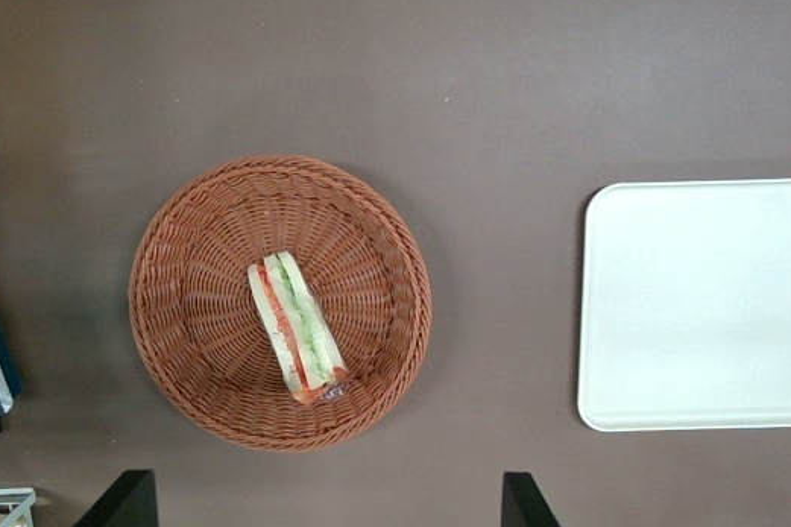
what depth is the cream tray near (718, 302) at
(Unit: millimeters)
About 613mm from the camera.
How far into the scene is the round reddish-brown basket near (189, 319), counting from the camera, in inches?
Roughly 24.3in from the viewpoint.
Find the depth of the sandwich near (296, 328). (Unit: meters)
0.537m or so.
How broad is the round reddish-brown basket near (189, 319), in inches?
11.5in, roughly.
